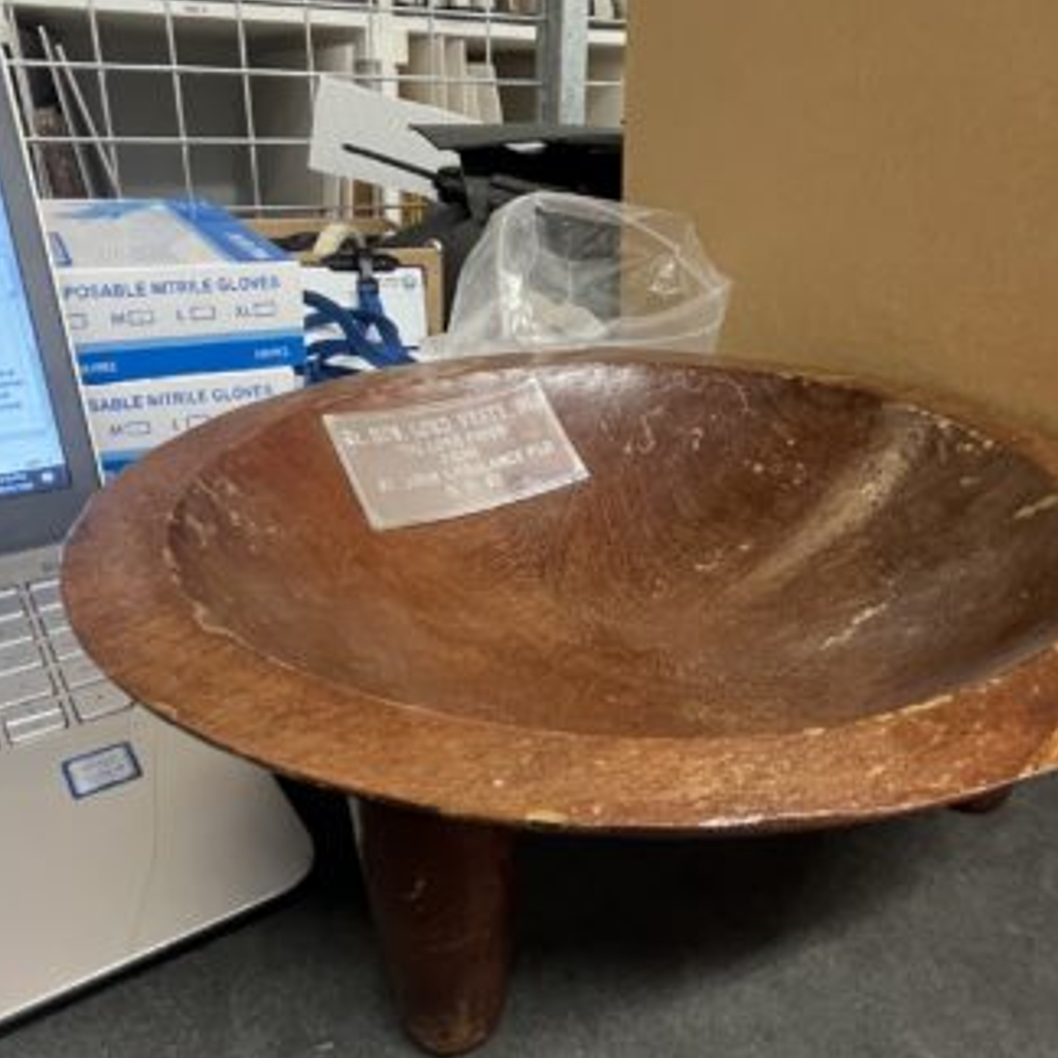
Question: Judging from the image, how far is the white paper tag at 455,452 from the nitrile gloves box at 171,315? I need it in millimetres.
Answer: 140

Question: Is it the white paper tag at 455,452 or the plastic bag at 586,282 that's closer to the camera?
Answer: white paper tag

